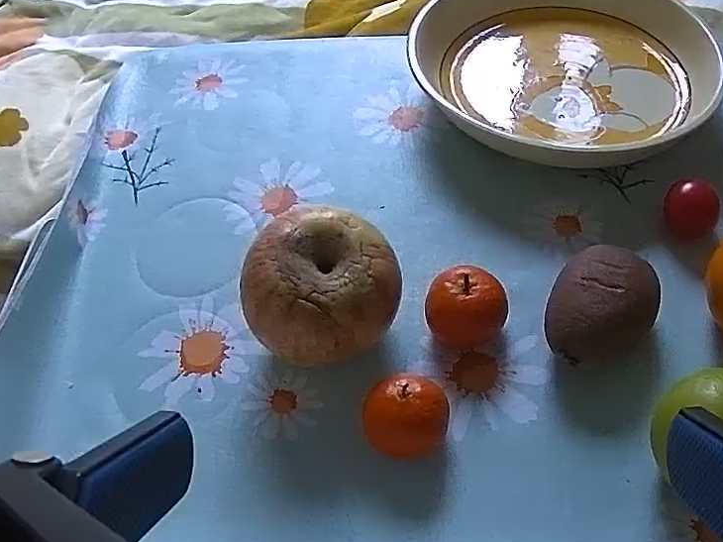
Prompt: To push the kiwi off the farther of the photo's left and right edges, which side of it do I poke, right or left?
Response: right

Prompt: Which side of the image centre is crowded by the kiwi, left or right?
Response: right

